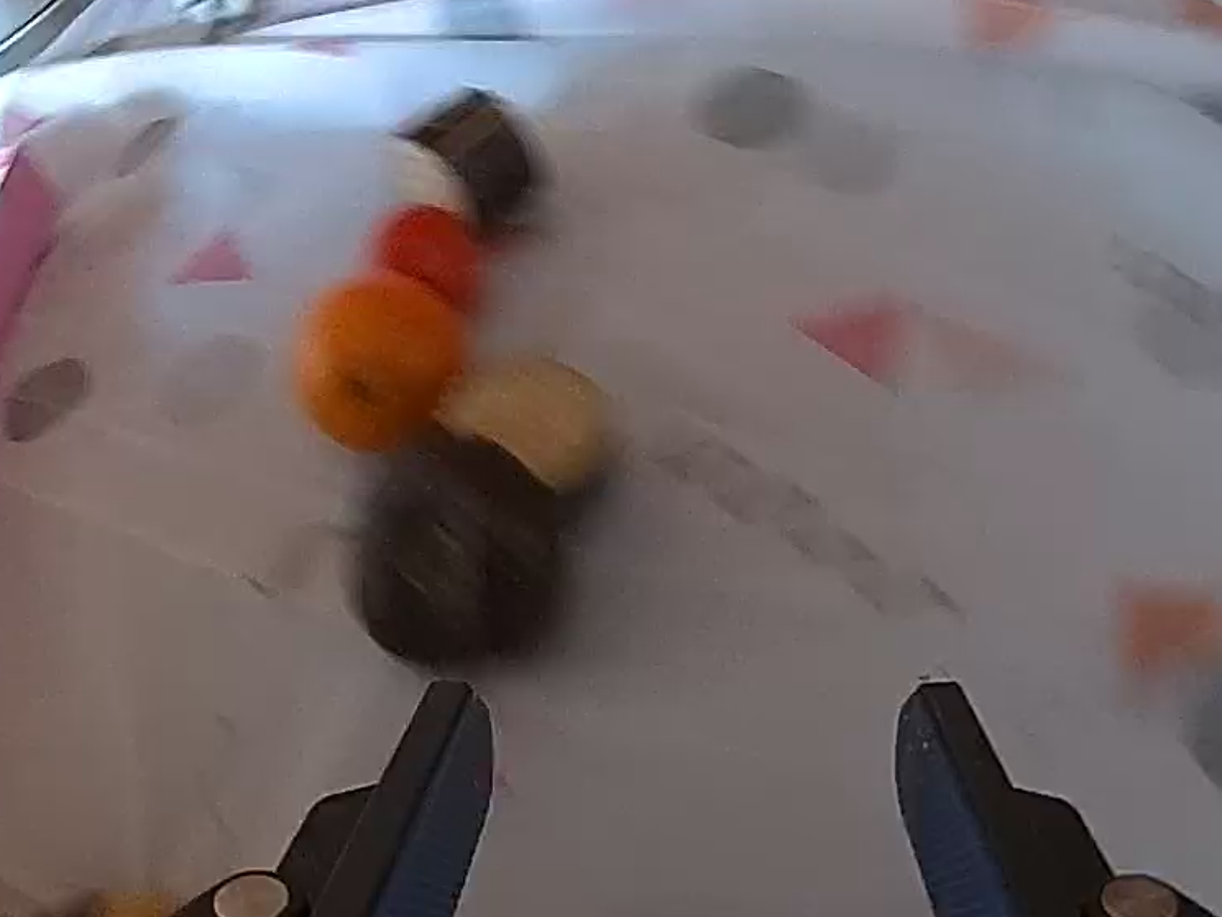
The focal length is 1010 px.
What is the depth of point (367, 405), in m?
0.201
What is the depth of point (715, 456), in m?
0.210
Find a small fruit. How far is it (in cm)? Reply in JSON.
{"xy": [380, 352], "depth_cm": 19.9}
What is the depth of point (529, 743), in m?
0.177
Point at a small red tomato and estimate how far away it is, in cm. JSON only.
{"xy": [426, 242], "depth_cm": 23.4}
